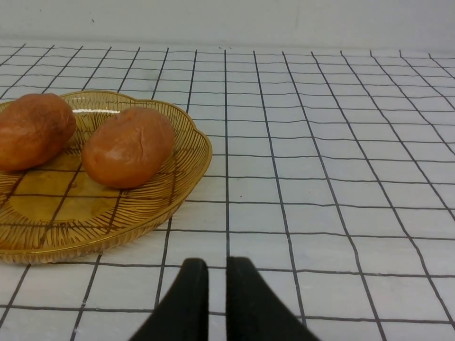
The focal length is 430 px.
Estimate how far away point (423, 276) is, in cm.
32.0
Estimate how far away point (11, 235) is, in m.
0.34
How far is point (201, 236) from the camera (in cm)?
34.8
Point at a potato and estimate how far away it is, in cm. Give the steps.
Pixel: (25, 136)
Endpoints: (4, 109), (52, 158)
Span in pixels = sqrt((52 - 4)^2 + (158 - 109)^2) = 69 px
Actual span: about 6.0 cm
Distance = focal length * actual span / span in pixels = 430 * 6.0 / 69 = 37.4 cm
